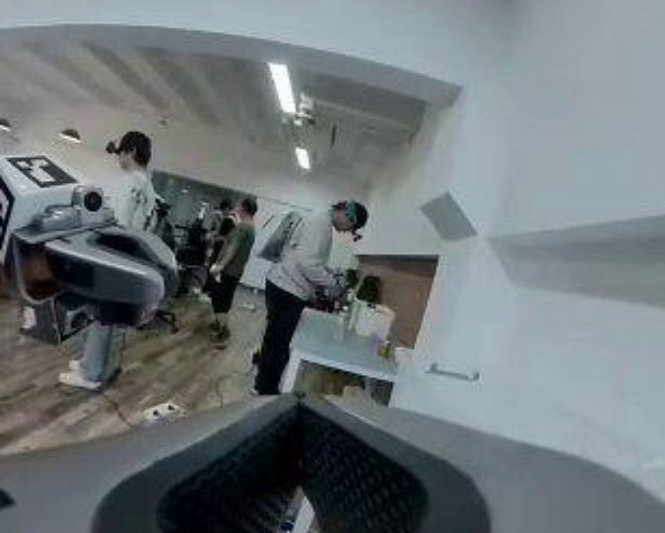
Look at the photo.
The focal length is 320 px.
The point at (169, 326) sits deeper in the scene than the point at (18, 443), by 222.2 centimetres.
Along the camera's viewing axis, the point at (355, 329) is 229.5 centimetres out.
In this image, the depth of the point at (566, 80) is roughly 76.4 centimetres.
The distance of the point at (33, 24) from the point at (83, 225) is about 221.8 centimetres.
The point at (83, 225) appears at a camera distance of 23.4 centimetres.
